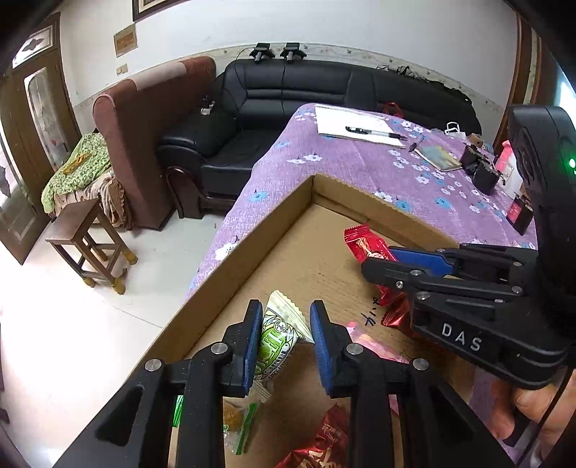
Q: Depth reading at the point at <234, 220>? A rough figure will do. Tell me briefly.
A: 0.23 meters from the camera.
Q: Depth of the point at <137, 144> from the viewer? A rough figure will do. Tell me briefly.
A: Looks like 0.83 meters.
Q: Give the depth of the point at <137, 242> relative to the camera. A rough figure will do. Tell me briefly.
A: The point at <137, 242> sits about 1.20 meters away.
